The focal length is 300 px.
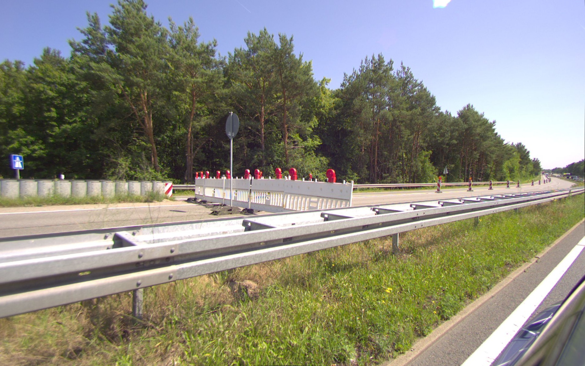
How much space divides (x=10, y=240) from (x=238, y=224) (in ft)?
13.1

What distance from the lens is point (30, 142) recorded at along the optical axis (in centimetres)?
2796

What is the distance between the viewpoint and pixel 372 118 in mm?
41836

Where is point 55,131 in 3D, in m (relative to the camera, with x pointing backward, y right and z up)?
(-27.40, -21.07, 4.17)

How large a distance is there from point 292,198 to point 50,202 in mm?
9279

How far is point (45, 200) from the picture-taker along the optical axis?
11.2m

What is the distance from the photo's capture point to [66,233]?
5.67 m

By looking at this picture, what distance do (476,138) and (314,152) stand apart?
40543mm

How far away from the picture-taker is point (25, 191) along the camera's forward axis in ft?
36.4

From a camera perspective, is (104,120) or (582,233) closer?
(582,233)

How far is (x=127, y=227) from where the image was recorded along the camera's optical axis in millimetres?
6380

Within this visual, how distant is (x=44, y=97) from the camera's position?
2704cm

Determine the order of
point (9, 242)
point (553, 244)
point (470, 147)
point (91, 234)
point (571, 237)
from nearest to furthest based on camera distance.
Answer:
point (9, 242) < point (91, 234) < point (553, 244) < point (571, 237) < point (470, 147)

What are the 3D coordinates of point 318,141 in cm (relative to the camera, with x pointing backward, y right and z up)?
(-3676, 361, 447)

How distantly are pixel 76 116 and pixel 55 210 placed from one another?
23.1 meters

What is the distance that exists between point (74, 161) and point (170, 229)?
3192cm

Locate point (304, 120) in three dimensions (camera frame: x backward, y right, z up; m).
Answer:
(-36.47, 1.87, 6.86)

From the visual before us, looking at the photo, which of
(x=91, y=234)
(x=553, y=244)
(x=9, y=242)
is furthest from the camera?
(x=553, y=244)

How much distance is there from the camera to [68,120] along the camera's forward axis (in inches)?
1099

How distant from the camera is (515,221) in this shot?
7645 mm

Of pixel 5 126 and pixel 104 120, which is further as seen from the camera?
pixel 5 126

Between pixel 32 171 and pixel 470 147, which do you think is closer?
pixel 32 171

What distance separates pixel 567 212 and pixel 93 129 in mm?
33581
